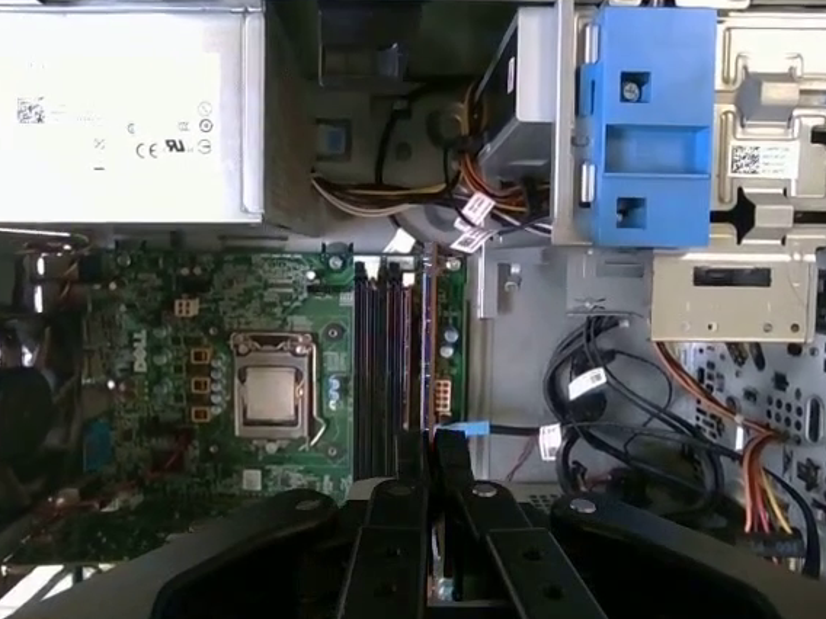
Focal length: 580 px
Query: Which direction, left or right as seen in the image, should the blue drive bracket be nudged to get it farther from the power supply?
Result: Right
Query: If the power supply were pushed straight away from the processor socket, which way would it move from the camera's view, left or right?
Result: Left
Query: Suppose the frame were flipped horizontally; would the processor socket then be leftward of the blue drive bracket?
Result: No
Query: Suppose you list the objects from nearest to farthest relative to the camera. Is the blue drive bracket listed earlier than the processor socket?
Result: Yes
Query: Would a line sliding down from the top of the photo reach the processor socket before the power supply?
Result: No
